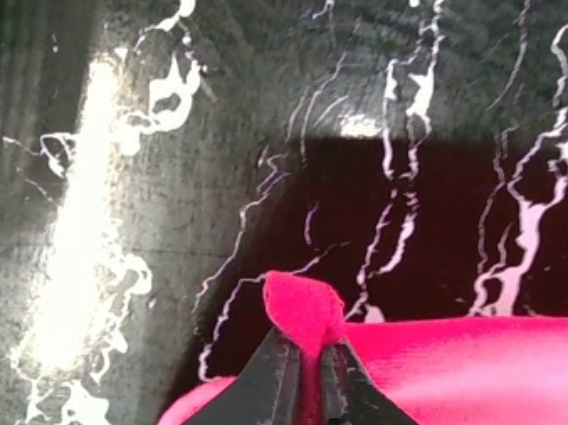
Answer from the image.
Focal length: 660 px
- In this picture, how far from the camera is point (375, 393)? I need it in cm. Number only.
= 10.0
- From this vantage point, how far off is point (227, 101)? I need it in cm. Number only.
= 24.3
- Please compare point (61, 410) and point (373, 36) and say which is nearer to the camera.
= point (373, 36)
